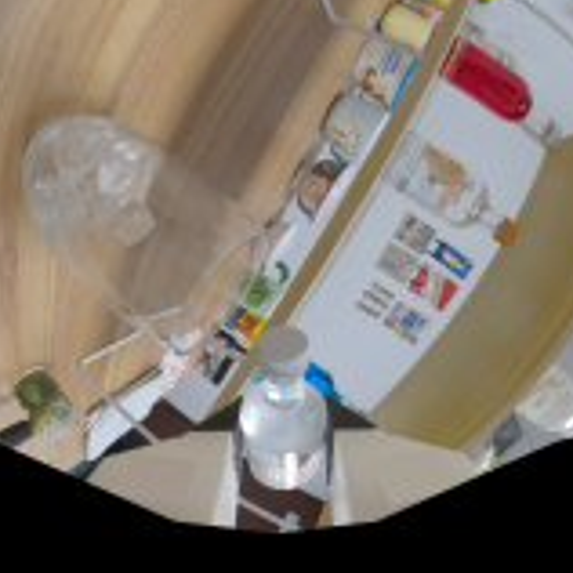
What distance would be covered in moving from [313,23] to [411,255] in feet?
5.88

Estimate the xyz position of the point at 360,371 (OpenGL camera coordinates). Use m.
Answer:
(0.537, -0.629, -2.208)

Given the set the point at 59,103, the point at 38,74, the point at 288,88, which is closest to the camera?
the point at 38,74

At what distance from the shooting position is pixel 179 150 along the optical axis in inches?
9.57

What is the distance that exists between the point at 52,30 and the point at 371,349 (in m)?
2.25

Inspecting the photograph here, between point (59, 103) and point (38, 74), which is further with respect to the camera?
point (59, 103)

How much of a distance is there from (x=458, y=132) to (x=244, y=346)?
1801mm

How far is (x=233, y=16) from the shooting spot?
174 millimetres

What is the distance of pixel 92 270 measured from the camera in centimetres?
10.3

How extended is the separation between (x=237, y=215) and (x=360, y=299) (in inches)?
79.66

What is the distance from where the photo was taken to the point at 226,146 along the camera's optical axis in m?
0.30

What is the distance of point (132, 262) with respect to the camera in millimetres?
96

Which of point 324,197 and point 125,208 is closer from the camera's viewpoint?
point 125,208

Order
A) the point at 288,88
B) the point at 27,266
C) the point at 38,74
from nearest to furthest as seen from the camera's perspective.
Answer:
the point at 38,74, the point at 27,266, the point at 288,88

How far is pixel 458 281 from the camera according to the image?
6.024 ft

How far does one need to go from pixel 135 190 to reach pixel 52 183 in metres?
0.04

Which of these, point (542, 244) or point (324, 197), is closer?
point (542, 244)

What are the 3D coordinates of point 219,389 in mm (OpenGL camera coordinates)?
(-579, -925, -2657)

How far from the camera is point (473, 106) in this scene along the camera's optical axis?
1.50 metres

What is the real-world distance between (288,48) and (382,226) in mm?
1739

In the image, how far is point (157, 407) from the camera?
2735mm

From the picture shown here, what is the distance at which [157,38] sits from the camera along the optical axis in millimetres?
139

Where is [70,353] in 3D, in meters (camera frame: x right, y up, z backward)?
(-0.219, -0.076, -0.265)
